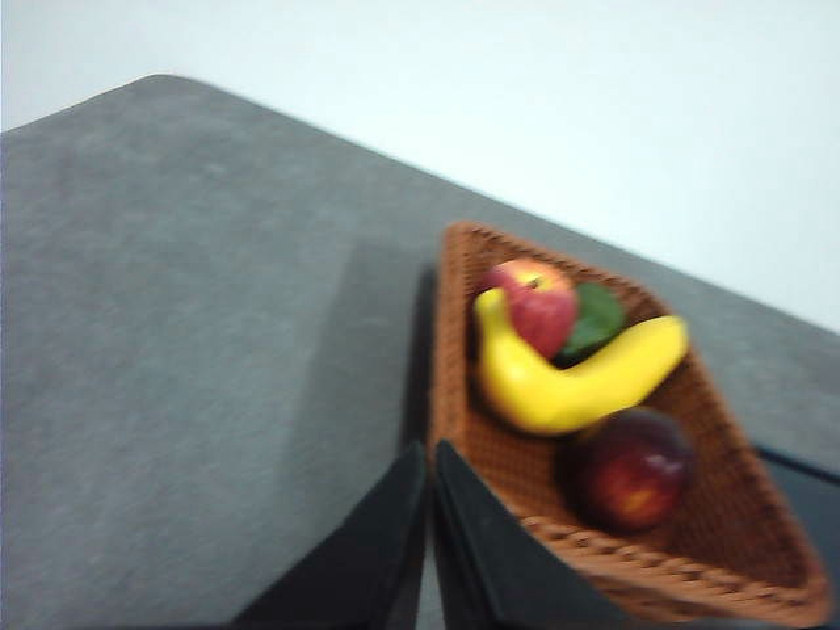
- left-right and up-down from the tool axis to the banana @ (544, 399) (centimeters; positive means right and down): 6, 9
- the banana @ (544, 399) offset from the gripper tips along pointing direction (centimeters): 19
